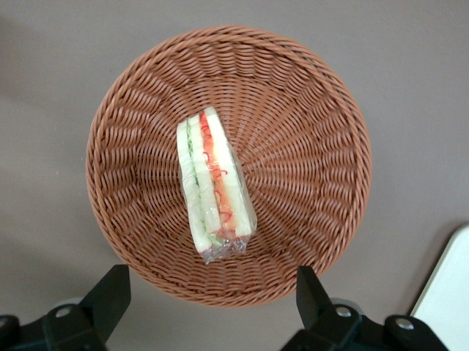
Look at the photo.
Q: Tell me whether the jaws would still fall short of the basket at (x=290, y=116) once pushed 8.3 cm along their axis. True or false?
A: True
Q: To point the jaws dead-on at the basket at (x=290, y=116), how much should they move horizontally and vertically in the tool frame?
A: Right 7.4 cm, then up 9.6 cm
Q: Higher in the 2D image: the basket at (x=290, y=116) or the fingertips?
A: The basket at (x=290, y=116)
